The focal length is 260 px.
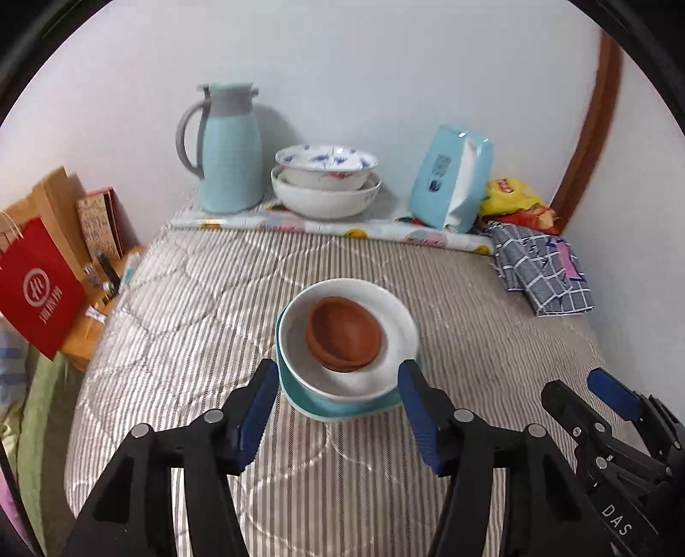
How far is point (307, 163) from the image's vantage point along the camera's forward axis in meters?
0.475

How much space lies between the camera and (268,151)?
485 millimetres

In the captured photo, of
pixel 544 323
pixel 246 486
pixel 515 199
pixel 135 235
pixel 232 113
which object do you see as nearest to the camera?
pixel 246 486

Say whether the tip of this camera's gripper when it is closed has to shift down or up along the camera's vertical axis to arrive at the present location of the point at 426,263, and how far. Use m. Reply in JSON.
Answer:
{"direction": "up", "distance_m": 0.093}

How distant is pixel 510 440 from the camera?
0.208 feet

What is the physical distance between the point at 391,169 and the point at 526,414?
535mm

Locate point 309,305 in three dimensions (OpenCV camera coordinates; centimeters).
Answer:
(-2.7, 0.6, 24.8)

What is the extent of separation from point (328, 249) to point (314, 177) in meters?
0.116

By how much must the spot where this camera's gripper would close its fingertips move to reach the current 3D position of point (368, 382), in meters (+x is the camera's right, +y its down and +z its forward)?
(0.027, 0.040, 0.094)

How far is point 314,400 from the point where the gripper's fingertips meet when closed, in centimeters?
11.3

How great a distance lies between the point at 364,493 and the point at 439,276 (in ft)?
1.077

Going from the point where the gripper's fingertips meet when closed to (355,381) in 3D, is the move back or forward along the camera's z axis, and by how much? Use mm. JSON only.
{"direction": "forward", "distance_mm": 95}

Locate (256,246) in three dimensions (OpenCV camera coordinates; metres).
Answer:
(-0.130, -0.083, 0.397)

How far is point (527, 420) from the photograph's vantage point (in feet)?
0.821

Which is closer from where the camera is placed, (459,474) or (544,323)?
(459,474)

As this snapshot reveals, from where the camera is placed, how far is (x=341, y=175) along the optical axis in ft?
1.208

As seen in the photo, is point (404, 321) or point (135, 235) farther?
point (135, 235)

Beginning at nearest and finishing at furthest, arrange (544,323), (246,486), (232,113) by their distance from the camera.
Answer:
(246,486) → (232,113) → (544,323)

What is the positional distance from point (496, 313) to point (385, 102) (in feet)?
1.473

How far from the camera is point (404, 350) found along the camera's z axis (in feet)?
0.767

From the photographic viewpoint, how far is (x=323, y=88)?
0.392m

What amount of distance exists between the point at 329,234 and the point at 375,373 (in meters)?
0.263

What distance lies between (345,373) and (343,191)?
0.879 ft

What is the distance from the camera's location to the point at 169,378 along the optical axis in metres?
0.244

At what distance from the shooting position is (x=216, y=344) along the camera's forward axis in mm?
282

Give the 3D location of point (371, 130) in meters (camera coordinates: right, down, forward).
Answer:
(0.069, -0.348, 0.465)

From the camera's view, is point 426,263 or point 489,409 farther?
point 426,263
